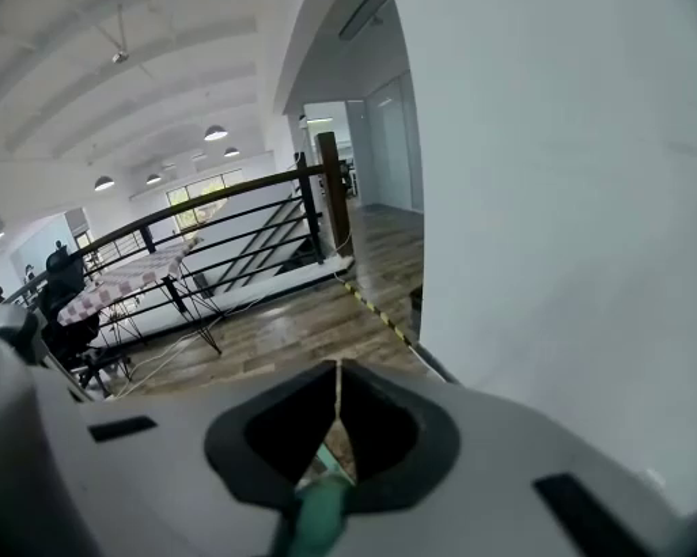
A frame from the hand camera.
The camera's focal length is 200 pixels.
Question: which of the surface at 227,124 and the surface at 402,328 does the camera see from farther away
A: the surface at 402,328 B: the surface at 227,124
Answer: B: the surface at 227,124

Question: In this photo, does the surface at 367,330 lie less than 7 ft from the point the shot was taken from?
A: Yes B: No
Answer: A: Yes

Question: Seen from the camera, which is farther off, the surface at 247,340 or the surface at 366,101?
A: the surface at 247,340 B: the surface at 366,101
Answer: B: the surface at 366,101

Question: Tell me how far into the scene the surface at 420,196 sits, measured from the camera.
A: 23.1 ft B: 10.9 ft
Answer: B: 10.9 ft

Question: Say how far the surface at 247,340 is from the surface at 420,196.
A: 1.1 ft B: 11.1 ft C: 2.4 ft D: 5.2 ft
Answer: B: 11.1 ft

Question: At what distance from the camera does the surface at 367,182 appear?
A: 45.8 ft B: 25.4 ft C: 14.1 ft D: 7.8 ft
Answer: C: 14.1 ft

